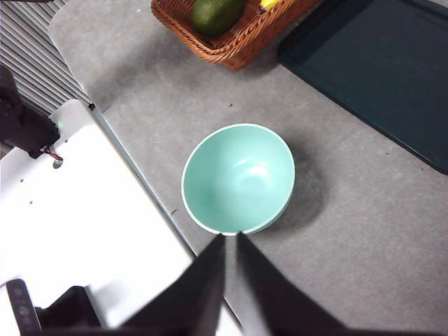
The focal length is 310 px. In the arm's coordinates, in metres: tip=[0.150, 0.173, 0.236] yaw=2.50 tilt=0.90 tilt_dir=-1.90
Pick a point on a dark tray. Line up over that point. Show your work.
Dark tray: at (392, 76)
Going straight down, the gripper lands at: (310, 295)
Offset right in the picture ~ 0.117 m
Offset up in the picture ~ 0.226 m
Picture right, in the arm's axes = (cos(yaw), sin(yaw)) = (cos(2.50), sin(2.50)) = (-0.801, 0.598)
Picture up, in the arm's axes = (-sin(yaw), cos(yaw)) = (-0.598, -0.801)
Move = offset right * picture right + offset up * picture up = 0.117 * (-0.801, 0.598) + 0.226 * (-0.598, -0.801) = (-0.229, -0.111) m
New position = tip + move = (0.150, 0.173) + (-0.229, -0.111) = (-0.079, 0.062) m
Length of the move = sqrt((-0.229)**2 + (-0.111)**2) = 0.254 m
Lined up before moving (within 0.02 m)? 0.254 >= 0.02, so no
